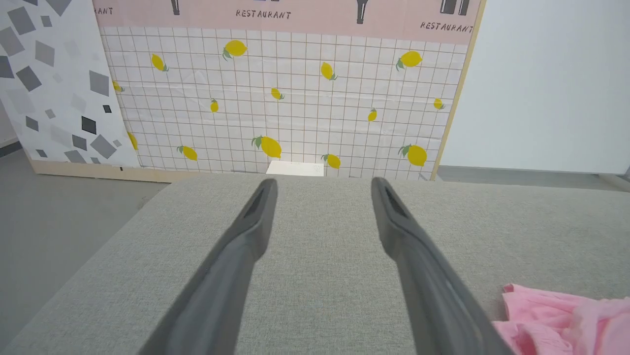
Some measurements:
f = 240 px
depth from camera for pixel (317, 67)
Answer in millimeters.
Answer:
782 millimeters.
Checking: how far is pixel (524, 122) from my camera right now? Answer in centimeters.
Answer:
100 centimeters.
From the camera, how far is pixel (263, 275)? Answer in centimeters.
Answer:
26 centimeters.
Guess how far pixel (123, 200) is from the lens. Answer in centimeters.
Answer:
91 centimeters.
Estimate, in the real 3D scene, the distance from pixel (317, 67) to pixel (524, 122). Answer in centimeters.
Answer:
91 centimeters.
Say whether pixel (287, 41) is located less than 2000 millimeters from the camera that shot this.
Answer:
Yes.
